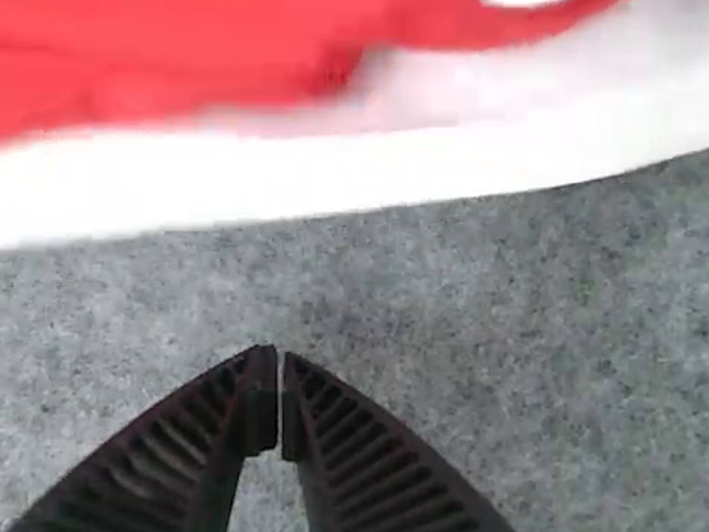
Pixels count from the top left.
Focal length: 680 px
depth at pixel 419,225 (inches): 5.5
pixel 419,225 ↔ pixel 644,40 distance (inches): 2.4
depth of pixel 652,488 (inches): 5.4
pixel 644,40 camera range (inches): 5.6
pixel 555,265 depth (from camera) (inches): 5.5
